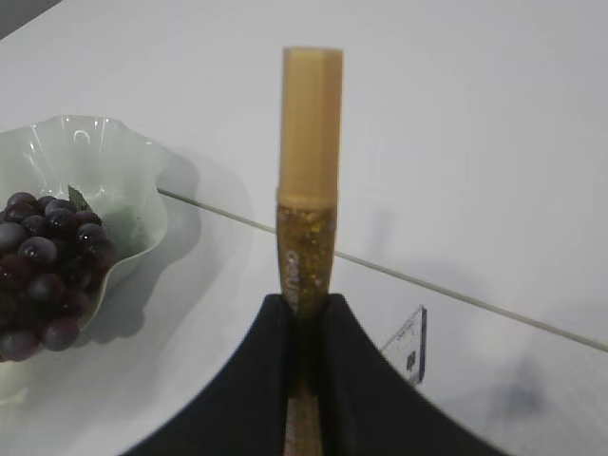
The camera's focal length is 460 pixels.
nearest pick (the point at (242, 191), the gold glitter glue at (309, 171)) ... The gold glitter glue at (309, 171).
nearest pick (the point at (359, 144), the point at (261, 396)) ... The point at (261, 396).
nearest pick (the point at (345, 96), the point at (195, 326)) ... The point at (195, 326).
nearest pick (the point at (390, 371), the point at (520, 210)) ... The point at (390, 371).
